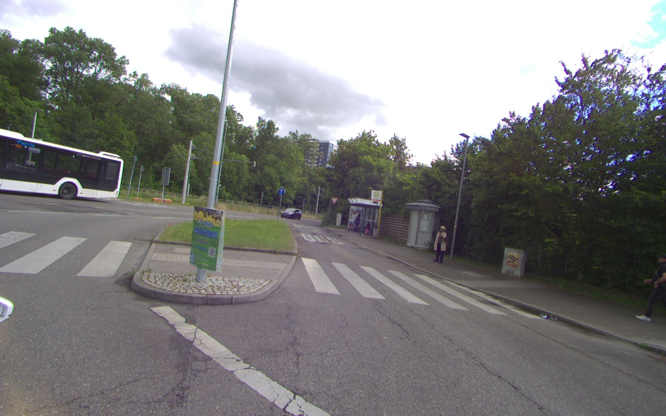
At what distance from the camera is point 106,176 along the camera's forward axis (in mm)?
21655

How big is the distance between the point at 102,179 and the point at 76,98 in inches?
2454

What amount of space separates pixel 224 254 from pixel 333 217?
113ft

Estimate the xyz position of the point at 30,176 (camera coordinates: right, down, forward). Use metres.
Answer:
(-15.67, -2.00, 17.63)

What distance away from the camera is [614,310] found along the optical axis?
10093 mm

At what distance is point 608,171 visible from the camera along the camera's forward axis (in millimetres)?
12704

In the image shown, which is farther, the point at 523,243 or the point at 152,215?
the point at 152,215

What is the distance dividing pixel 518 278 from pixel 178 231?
43.0 ft

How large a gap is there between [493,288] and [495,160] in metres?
5.79

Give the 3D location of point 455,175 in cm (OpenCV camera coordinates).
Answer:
(738, -243, 2080)

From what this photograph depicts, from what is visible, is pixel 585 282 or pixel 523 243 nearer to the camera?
pixel 585 282

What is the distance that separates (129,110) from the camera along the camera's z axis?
6094cm

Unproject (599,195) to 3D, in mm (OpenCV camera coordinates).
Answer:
(10307, -828, 13318)

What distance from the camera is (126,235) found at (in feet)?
33.7

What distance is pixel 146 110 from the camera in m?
63.0

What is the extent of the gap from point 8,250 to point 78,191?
1641 centimetres

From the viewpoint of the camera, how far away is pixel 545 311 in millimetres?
8921

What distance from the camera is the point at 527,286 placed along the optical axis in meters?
12.6

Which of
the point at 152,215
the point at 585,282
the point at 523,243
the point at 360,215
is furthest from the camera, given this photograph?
the point at 360,215

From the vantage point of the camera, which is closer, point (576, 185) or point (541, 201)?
point (576, 185)

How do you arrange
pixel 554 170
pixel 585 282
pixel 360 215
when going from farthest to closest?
1. pixel 360 215
2. pixel 585 282
3. pixel 554 170

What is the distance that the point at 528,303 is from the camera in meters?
9.52

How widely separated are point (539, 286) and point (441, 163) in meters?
9.86
